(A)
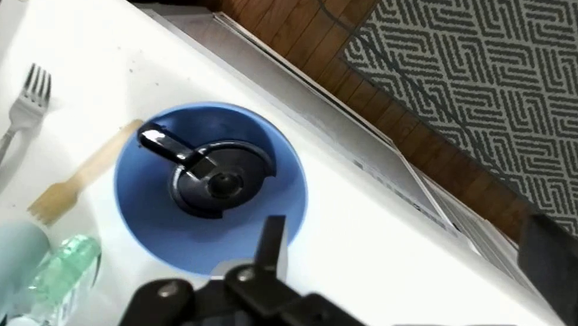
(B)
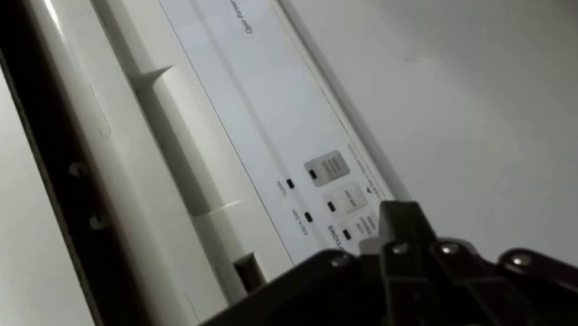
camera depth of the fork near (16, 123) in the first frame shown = 44.3 cm
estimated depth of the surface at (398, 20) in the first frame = 129.2 cm
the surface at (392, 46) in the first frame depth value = 131.9 cm
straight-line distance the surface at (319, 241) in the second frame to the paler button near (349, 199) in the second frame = 3.2 cm
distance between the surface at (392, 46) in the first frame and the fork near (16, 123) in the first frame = 109.7 cm
